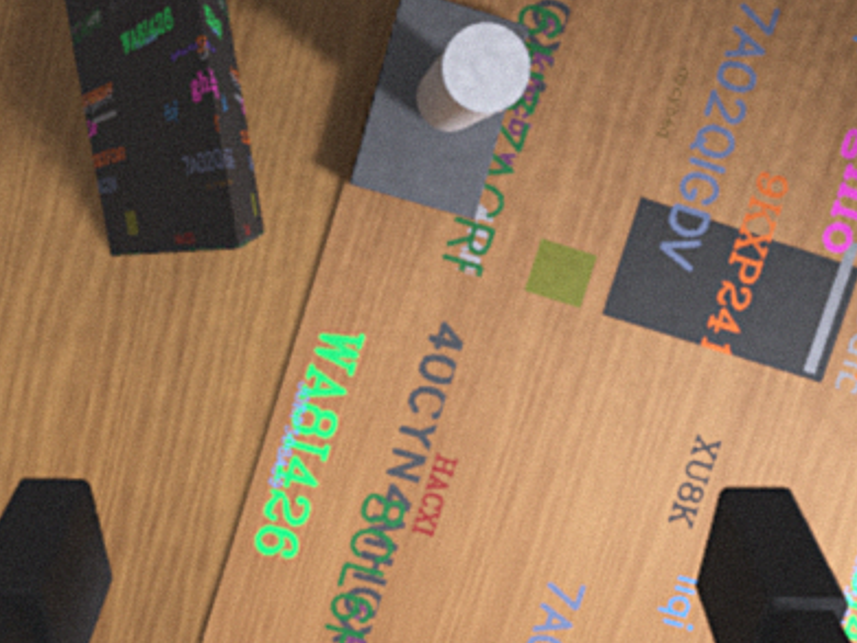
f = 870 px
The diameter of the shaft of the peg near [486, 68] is 0.02 m.
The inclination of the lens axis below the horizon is 79 deg.
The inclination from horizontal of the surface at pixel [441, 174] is 0 deg.
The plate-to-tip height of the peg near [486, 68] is 0.07 m.
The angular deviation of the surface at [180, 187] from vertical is 34 deg.
